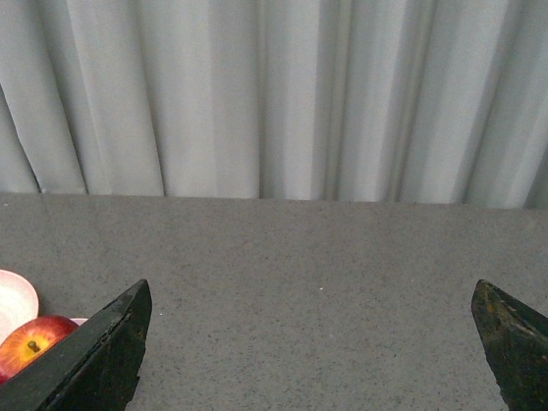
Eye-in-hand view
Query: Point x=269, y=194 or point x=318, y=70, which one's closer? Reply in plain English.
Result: Point x=318, y=70 sits closer.
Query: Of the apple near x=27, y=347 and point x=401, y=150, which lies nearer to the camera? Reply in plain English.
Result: The apple near x=27, y=347 is the nearer one.
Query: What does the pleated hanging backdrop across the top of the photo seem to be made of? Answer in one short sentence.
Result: It seems to be made of fabric.
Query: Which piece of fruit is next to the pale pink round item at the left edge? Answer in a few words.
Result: A red and yellow apple
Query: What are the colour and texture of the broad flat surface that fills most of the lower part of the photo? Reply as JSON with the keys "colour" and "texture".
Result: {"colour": "grey", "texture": "speckled"}
